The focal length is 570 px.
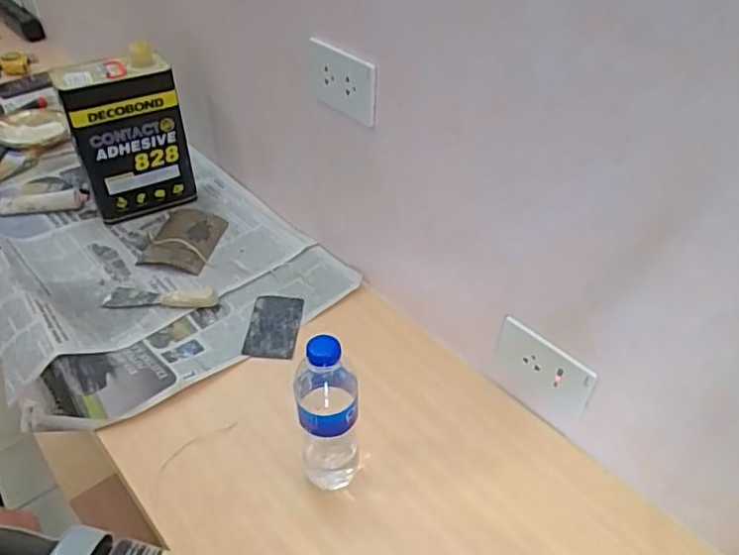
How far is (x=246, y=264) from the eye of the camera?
892 mm

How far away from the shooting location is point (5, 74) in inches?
52.62

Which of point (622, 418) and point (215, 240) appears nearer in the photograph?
point (622, 418)

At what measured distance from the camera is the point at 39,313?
0.739 metres

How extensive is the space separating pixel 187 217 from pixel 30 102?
0.577m

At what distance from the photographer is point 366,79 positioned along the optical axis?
664 millimetres

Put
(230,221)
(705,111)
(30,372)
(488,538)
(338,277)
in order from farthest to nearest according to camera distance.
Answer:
1. (230,221)
2. (338,277)
3. (30,372)
4. (488,538)
5. (705,111)

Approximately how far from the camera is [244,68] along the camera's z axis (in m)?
0.946

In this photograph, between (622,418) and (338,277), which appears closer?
(622,418)

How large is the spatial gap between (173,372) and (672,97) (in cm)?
61.4

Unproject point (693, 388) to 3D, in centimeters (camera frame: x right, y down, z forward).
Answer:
(30.3, 10.4, 53.6)

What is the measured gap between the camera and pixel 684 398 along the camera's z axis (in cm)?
54.7

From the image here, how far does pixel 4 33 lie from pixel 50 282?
46.65 inches

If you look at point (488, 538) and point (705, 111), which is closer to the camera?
point (705, 111)

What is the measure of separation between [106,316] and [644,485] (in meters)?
0.708

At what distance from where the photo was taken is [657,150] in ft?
1.495

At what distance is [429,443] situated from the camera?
0.684 metres

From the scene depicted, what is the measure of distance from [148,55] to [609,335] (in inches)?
29.74

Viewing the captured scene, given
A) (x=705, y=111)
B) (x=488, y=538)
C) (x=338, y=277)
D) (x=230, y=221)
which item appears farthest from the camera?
(x=230, y=221)

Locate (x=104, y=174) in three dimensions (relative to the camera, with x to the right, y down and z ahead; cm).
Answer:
(-41.6, -16.1, 90.2)

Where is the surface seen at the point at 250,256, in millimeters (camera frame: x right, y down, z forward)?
(-189, -34, 908)

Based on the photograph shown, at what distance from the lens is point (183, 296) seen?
2.697ft

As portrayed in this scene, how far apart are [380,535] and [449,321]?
0.281m
